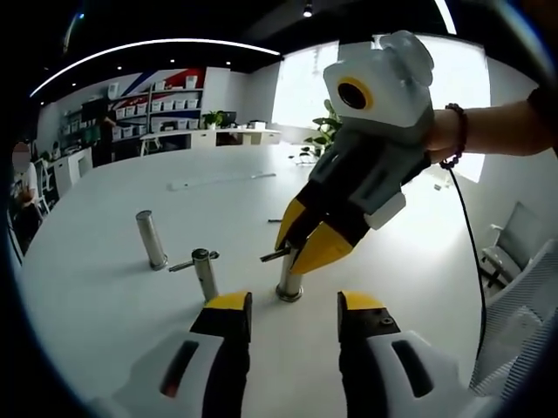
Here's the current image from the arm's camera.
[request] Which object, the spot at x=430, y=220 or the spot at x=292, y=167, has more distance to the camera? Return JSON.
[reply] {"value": "spot at x=292, y=167"}
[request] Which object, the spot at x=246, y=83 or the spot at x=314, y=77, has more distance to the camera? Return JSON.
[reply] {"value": "spot at x=246, y=83"}
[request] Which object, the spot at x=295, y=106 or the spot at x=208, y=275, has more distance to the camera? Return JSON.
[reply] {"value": "spot at x=295, y=106"}
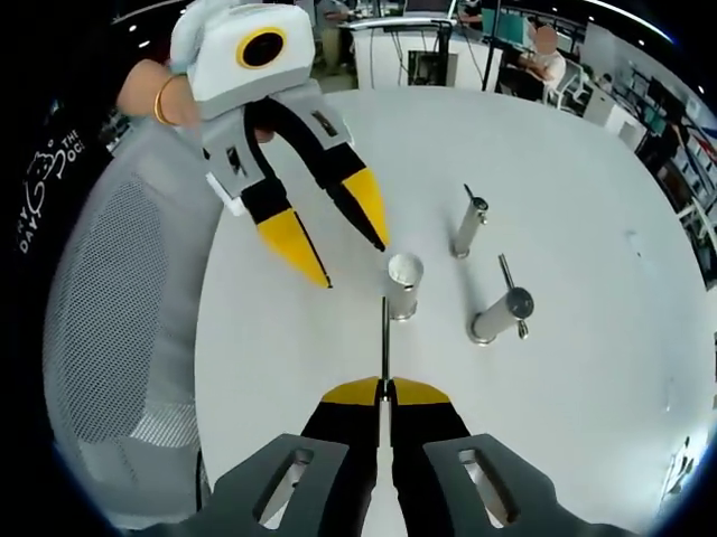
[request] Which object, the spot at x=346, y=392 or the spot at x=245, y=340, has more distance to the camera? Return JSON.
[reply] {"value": "spot at x=245, y=340"}
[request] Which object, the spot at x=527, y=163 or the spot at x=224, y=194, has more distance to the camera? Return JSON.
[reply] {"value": "spot at x=527, y=163"}
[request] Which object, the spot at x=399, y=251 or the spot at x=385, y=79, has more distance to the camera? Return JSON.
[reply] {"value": "spot at x=385, y=79"}
